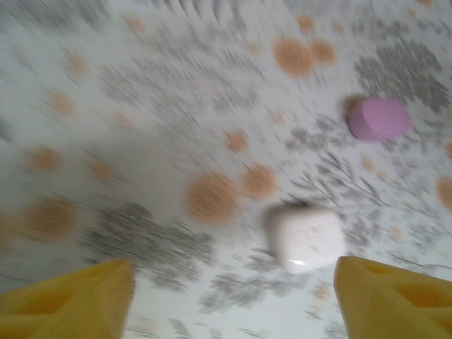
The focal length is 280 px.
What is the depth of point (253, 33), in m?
0.27
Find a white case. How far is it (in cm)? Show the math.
Pixel: (305, 236)
Opposite edges: (268, 244), (341, 226)
Size in pixels = √((341 − 268)² + (244 − 226)²) = 75 px
True size ≈ 5.8 cm
Distance = focal length × true size ÷ size in pixels = 280 × 5.8 ÷ 75 = 21.7 cm
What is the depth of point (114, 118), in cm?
20.3
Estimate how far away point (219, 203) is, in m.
0.21
